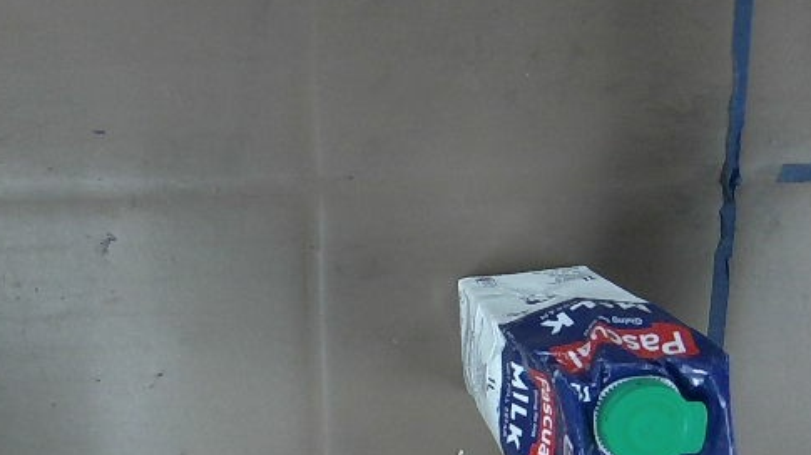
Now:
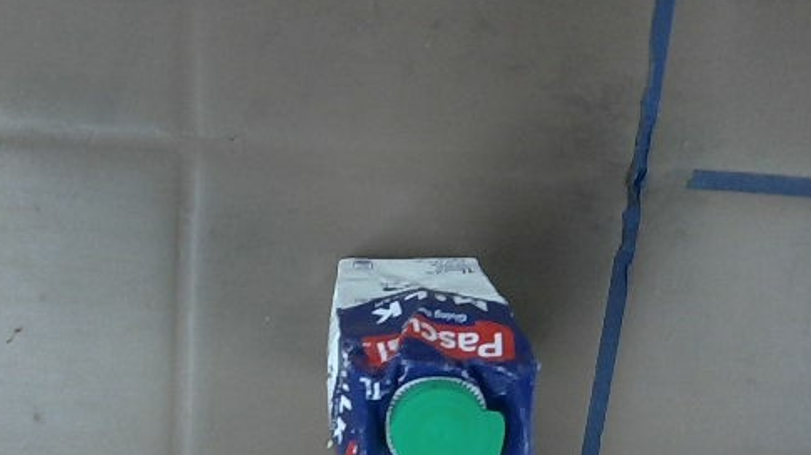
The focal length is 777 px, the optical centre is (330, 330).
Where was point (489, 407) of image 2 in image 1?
[689, 398]
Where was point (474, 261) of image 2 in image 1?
[586, 269]
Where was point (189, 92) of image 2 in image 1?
[310, 138]
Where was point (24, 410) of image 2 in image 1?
[169, 450]
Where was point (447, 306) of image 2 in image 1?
[620, 312]
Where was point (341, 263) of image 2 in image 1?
[462, 282]
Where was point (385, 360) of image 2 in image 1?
[582, 365]
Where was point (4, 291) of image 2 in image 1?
[145, 340]
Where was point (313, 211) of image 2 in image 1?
[431, 236]
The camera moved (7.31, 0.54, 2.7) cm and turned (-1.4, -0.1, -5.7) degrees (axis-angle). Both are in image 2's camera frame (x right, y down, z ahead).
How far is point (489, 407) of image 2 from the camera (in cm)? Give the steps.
Match in image 1: (689, 398)
Lens distortion: small
Without the rotation = (689, 398) rotated by (1.4, 0.1, 5.7) degrees = (682, 414)
Disparity in x = 682 - 489 = 193 px
Pixels from centre = 682 - 330 = 352 px
Depth = (focal length * move right - pixels from centre * move ahead) / disparity = (777 * 7.31 - 352 * 2.7) / 193 = (5679.87 - 950.4) / 193 = 4729.47 / 193 = 24.5 cm
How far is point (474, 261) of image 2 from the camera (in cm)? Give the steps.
Match in image 1: (586, 269)
Lens distortion: small
Without the rotation = (586, 269) rotated by (1.4, 0.1, 5.7) degrees = (594, 276)
Disparity in x = 594 - 474 = 120 px
Pixels from centre = 594 - 330 = 264 px
Depth = (focal length * move right - pixels from centre * move ahead) / disparity = (777 * 7.31 - 264 * 2.7) / 120 = (5679.87 - 712.8) / 120 = 4967.07 / 120 = 41.4 cm
